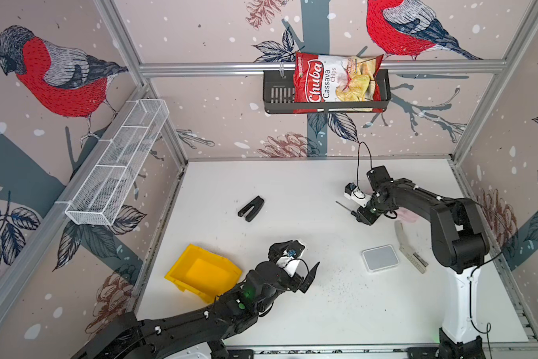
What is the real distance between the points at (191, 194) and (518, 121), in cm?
114.5
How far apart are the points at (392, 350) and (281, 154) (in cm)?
82.3
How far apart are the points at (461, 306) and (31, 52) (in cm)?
105.8
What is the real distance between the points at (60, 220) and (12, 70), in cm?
31.1
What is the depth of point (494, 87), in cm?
99.6
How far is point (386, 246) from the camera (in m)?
0.954
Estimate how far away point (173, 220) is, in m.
1.058
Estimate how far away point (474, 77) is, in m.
0.991
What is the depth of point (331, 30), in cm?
89.4
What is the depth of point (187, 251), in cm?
89.1
